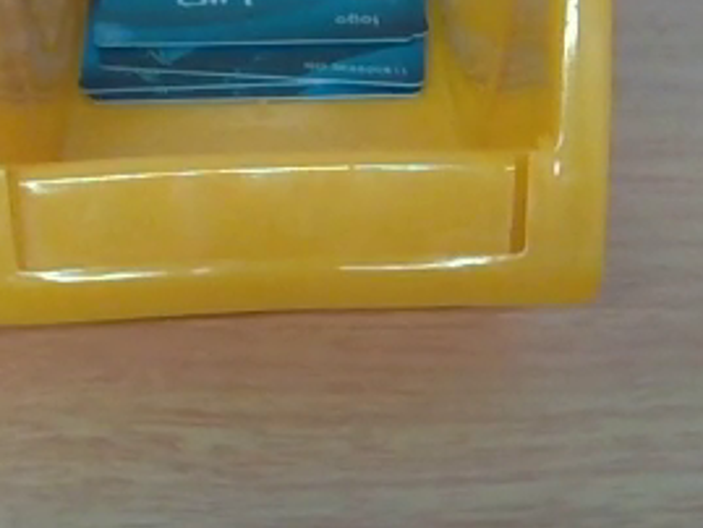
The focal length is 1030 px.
Pixel (542,463) appears at a camera distance of 19 cm.
Checking pixel (450,377) against pixel (244,82), the one with less depth is pixel (450,377).
From the viewpoint of this photo, pixel (375,189) is 18 cm away.
